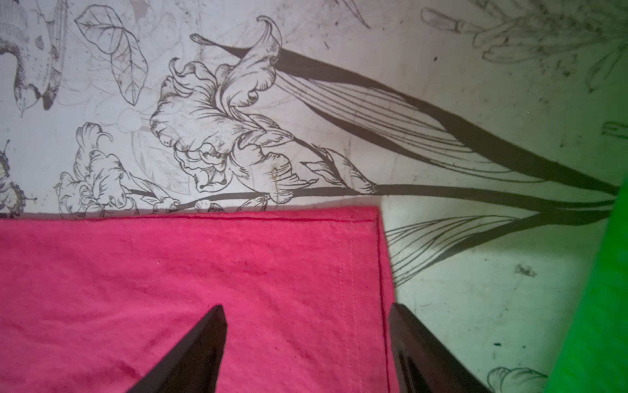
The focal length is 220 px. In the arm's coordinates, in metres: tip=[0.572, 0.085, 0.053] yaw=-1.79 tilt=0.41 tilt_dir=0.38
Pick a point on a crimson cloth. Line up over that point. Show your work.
Crimson cloth: pixel (108, 287)
Where the gripper would land: (325, 277)
Error right in the image ~ -0.177 m
Error up in the image ~ -0.031 m
Image right, in the arm's axes = (cos(yaw), sin(yaw)) = (cos(-1.79), sin(-1.79)) = (-0.217, -0.976)
Image up, in the arm's axes = (-sin(yaw), cos(yaw)) = (0.976, -0.217)
Move = error right * image right + error up * image up = -0.177 * (-0.217, -0.976) + (-0.031) * (0.976, -0.217) = (0.008, 0.179) m
New position = tip + move = (0.572, 0.085) + (0.008, 0.179) = (0.580, 0.264) m
Distance to move = sqrt(0.008**2 + 0.179**2) = 0.179 m
Lined up already (within 0.02 m)? 0.179 >= 0.02, so no
